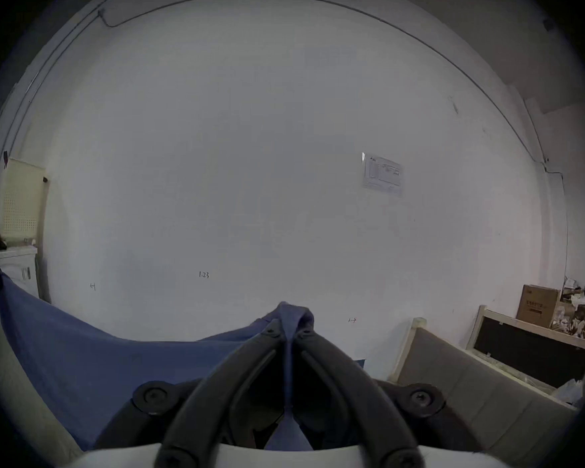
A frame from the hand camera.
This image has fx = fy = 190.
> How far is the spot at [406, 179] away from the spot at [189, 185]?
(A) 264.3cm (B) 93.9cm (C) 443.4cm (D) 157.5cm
(B)
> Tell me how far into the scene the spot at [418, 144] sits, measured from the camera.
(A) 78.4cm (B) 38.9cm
(A)
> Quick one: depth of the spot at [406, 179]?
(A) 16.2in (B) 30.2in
(B)
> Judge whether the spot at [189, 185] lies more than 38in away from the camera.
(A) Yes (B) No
(B)
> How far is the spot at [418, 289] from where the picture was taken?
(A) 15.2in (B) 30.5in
(B)
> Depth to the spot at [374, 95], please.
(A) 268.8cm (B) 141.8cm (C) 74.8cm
(C)
